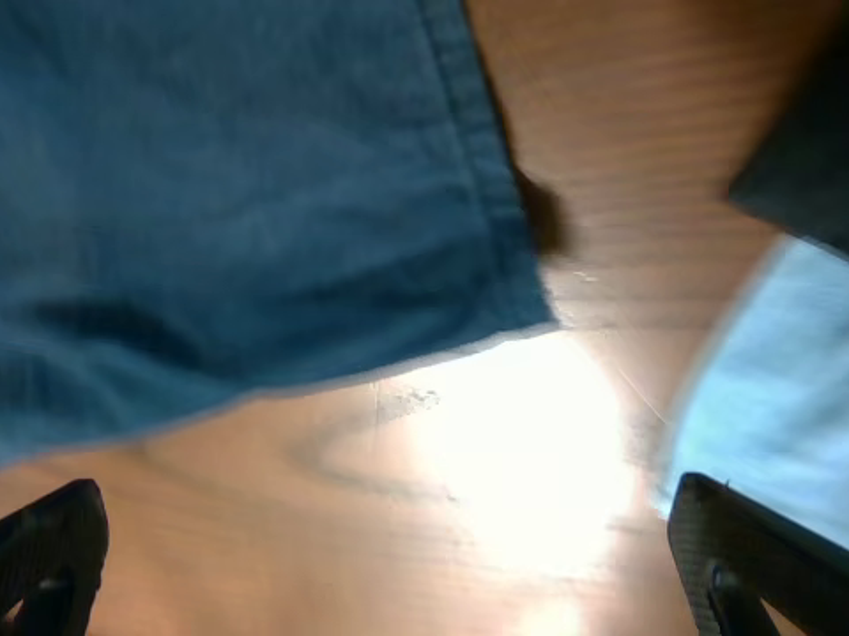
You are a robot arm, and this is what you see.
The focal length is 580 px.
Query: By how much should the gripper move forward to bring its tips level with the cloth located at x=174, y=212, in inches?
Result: 5.7
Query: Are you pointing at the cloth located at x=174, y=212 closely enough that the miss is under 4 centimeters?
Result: No
